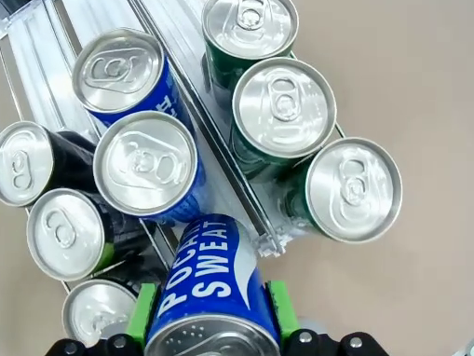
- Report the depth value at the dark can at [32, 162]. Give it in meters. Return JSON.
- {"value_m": 0.181}
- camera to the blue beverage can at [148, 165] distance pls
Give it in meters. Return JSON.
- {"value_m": 0.159}
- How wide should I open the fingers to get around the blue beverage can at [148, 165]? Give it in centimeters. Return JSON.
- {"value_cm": 5.3}
